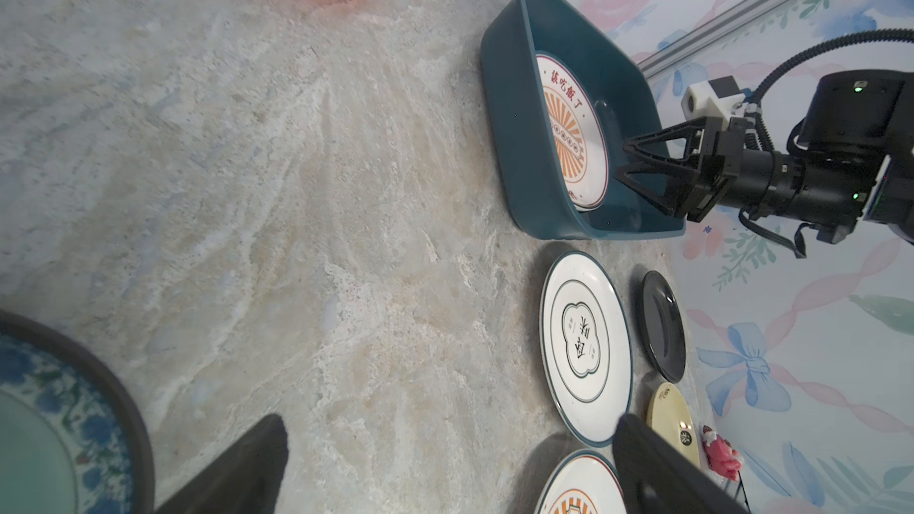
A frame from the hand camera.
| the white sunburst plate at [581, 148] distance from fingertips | 15 inches |
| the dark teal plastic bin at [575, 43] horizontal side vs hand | right |
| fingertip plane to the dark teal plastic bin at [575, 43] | 16 inches |
